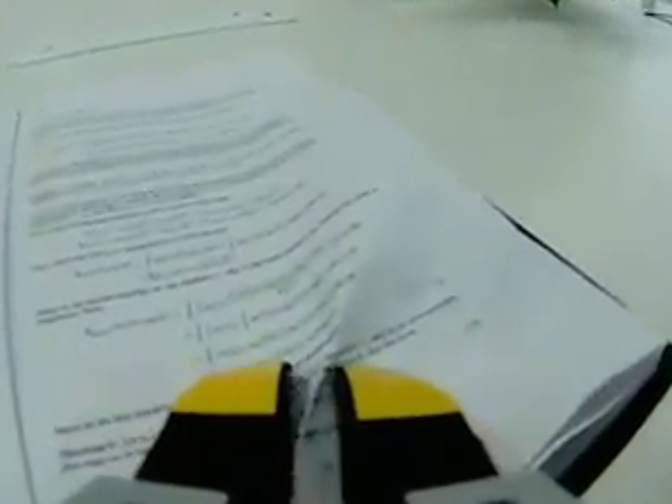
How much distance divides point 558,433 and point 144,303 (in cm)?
12.8

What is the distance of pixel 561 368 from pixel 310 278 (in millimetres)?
85

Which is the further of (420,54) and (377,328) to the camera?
(420,54)

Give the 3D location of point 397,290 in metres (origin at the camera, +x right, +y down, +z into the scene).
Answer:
(0.020, 0.013, 0.153)

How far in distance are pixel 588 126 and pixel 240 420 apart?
0.303 meters

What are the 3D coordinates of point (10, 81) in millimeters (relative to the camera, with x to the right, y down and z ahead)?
(-256, -120, 286)

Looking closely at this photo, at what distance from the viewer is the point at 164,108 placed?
0.240 m

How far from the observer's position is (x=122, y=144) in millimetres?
210

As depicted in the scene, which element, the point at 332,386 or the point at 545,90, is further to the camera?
the point at 545,90

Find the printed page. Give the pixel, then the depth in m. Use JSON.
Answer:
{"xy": [198, 222], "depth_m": 0.171}

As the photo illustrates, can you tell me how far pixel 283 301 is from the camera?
0.147m

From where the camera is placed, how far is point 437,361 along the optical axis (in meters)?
0.132

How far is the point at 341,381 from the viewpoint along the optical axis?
11.1 centimetres

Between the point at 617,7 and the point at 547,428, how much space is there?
1.057 m

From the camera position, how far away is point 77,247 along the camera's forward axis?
0.155 meters

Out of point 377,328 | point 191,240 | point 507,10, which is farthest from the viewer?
point 507,10

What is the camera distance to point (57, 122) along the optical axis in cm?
22.1

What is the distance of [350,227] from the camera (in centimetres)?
17.6
